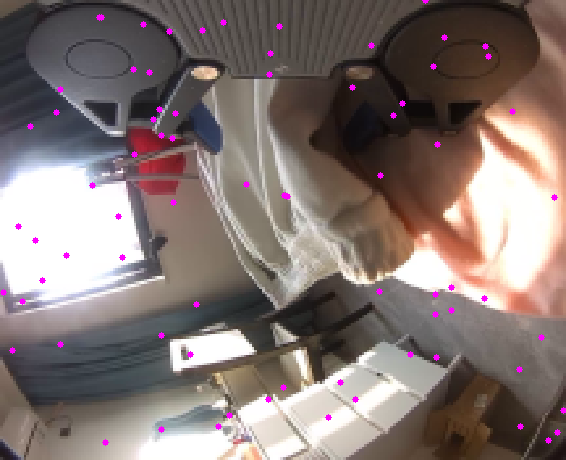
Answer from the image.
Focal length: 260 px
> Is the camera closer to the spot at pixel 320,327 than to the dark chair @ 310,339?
No.
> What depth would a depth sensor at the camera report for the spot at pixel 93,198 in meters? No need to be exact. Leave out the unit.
1.4
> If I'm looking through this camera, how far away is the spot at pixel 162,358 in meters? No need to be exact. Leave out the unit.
1.4
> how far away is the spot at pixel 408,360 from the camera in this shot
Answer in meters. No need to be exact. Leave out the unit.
0.8
